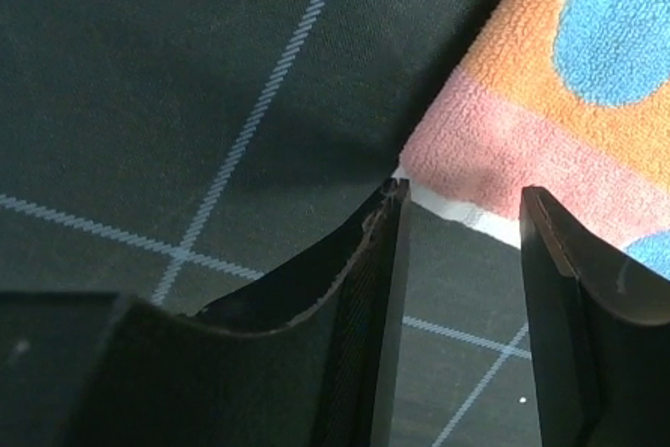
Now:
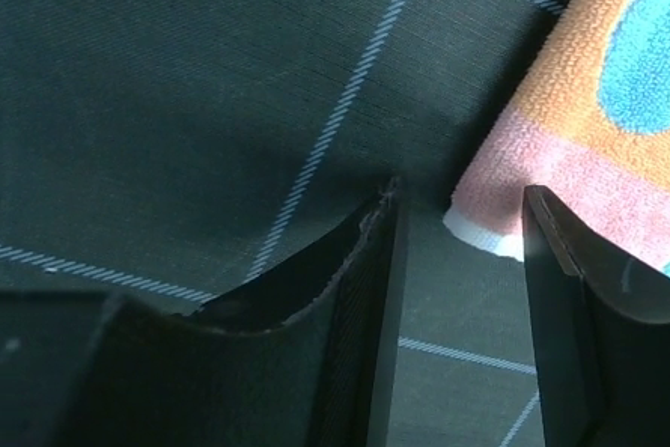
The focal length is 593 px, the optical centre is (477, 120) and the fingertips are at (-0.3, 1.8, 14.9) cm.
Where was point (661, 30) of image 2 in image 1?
out of view
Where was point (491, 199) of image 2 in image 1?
[437, 160]
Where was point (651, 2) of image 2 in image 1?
out of view
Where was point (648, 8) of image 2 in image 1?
out of view
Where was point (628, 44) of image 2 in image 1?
[586, 8]
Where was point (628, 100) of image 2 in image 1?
[588, 69]
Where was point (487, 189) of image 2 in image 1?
[433, 150]
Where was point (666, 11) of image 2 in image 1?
out of view
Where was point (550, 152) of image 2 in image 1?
[499, 116]
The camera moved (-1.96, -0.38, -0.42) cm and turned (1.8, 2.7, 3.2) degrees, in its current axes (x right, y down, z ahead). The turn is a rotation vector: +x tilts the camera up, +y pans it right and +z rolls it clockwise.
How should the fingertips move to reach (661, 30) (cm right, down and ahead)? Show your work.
In image 1: out of view, so can't triangulate
Estimated depth ≈ 15.0 cm
Right of the camera = (x − centre x) × depth / focal length = (661 − 477) × 15.0 / 593 = 4.7 cm
Down from the camera = (y − centre y) × depth / focal length = (30 − 120) × 15.0 / 593 = -2.3 cm
Offset = (right, down, depth) − fingertips = (4.7, -2.3, 15.0) − (-0.3, 1.8, 14.9) = (5.0, -4.1, 0.1) cm
If I closed now, would that point be between the fingertips? no
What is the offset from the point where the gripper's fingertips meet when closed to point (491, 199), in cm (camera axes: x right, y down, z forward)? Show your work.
In image 1: (437, 160)
Lens distortion: small
Without the rotation = (437, 160) rotated by (-1.8, -2.7, -3.2) degrees = (412, 182)
Shift in x = 412 − 491 = -79 px
Pixels from centre = 412 − 477 = -65 px
Depth = (focal length × move right − pixels from centre × move ahead) / shift = (593 × (-1.96) − (-65) × (-0.42)) / (-79) = (-1162.28 − 27.3) / (-79) = -1189.58 / (-79) = 15.1 cm
Right of the camera = (x − centre x) × depth / focal length = (491 − 477) × 15.1 / 593 = 0.4 cm
Down from the camera = (y − centre y) × depth / focal length = (199 − 120) × 15.1 / 593 = 2.0 cm
Offset = (right, down, depth) − fingertips = (0.4, 2.0, 15.1) − (-0.3, 1.8, 14.9) = (0.7, 0.2, 0.2) cm
If I closed now, would that point be between the fingertips? yes
